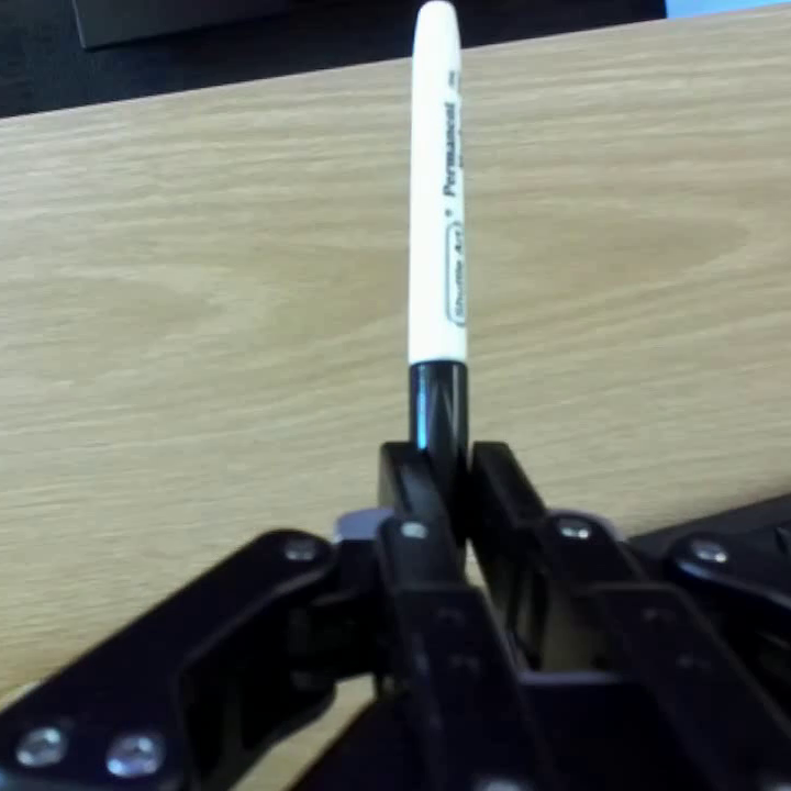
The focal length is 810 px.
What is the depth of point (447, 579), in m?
0.112
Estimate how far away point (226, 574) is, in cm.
11.4
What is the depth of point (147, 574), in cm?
37.8
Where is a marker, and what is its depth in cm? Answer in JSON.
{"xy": [435, 108], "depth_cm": 18.0}
